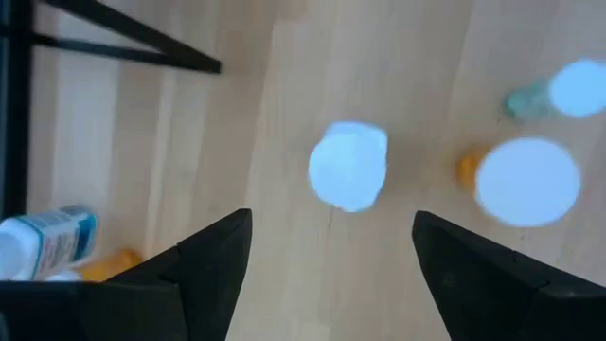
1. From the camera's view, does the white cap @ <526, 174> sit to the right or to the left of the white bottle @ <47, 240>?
Right.
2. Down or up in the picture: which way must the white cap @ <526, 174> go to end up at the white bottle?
Down.
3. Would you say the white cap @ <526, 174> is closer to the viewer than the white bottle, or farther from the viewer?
Closer.
